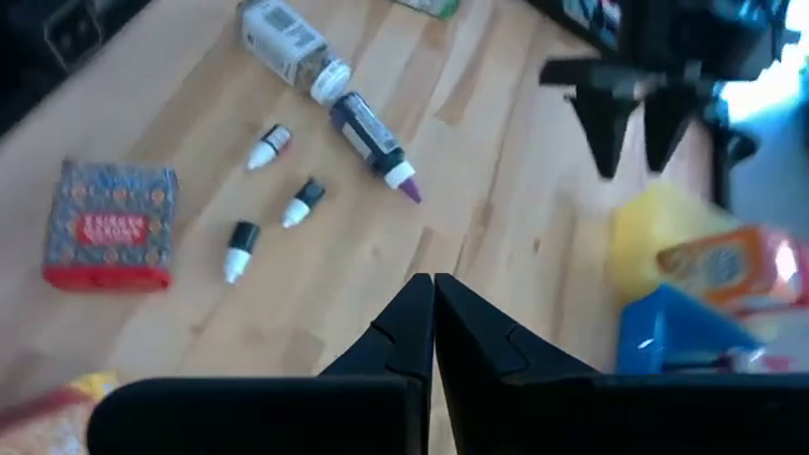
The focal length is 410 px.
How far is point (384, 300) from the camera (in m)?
0.364
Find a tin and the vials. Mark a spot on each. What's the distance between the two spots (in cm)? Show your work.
Tin: pixel (108, 226), depth ≈ 26.6 cm
Vials: pixel (304, 201), depth ≈ 34.9 cm
Gap across the image ≈ 11.1 cm
Depth gap = 34.9 − 26.6 = 8.3 cm
Distance = √(gap across the image² + depth gap²) = √(11.1² + 8.3²) = 13.9 cm
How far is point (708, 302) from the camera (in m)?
0.430
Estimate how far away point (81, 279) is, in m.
0.251
